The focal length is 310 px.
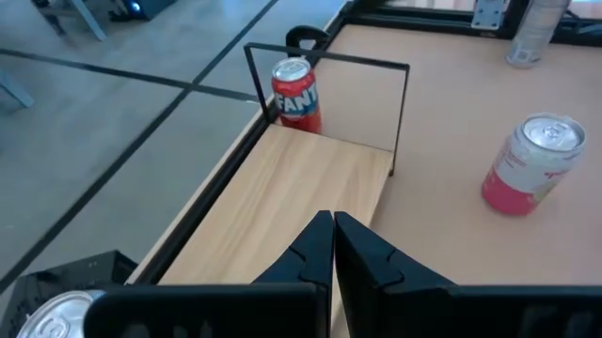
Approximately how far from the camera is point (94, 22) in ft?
9.476

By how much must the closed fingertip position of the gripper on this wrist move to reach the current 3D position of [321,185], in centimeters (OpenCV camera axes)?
(1.2, -0.3, 28.3)

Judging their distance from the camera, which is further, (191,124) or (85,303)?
(191,124)

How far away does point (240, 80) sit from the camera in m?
2.169

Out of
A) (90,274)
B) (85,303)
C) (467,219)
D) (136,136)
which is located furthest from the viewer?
(136,136)

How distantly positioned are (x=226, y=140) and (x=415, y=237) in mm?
1556

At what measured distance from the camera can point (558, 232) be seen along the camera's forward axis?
36.1 centimetres

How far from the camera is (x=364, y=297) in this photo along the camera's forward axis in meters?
0.069

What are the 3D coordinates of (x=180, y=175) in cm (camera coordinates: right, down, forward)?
(-67.7, 1.0, 166.3)

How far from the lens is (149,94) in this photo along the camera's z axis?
2213 millimetres

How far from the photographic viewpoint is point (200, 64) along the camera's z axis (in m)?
2.388

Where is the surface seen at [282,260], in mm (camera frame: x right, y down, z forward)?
(-5, 20, 69)

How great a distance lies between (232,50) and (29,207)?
1.714 meters

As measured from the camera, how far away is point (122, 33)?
2.979 meters

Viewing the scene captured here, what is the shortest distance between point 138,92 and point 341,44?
206.1 cm

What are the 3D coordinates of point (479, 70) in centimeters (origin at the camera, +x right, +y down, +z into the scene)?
(33.1, -19.4, 56.9)

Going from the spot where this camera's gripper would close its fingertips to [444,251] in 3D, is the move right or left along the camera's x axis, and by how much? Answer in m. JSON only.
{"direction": "right", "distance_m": 0.159}

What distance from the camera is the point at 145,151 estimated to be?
182.5 centimetres

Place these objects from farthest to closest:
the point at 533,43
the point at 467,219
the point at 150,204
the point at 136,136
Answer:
the point at 136,136
the point at 150,204
the point at 533,43
the point at 467,219

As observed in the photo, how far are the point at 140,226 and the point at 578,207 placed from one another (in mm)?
1607

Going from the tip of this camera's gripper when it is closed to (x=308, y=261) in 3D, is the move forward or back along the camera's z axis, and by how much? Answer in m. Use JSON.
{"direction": "back", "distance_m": 0.041}

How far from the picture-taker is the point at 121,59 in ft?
8.625

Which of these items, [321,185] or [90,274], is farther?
[90,274]

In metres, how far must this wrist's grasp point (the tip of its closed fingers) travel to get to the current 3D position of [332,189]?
0.280

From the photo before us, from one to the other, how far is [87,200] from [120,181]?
0.610ft

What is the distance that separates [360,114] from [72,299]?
46.6cm

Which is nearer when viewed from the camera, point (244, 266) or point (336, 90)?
point (244, 266)
